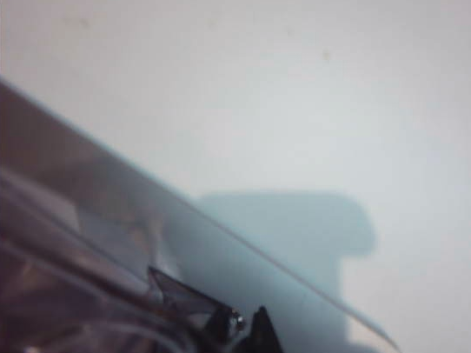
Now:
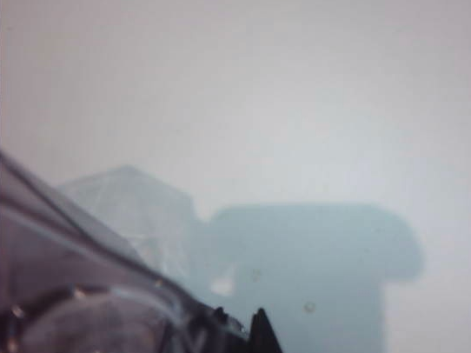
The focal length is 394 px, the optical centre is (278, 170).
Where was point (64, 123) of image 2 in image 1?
out of view
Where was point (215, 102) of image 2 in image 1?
out of view
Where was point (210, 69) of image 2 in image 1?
out of view
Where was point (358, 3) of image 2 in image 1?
out of view
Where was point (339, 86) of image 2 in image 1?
out of view
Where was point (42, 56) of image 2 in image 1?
out of view
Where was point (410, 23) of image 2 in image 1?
out of view
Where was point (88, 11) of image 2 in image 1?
out of view
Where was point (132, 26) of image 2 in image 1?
out of view
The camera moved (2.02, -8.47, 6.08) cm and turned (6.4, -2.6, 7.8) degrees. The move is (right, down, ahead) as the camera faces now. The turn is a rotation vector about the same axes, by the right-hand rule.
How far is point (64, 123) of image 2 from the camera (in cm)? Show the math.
Match in image 1: out of view, so can't triangulate
Depth by eye: about 18.1 cm
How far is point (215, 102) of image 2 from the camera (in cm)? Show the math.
Match in image 1: out of view, so can't triangulate
Depth by eye: about 17.8 cm
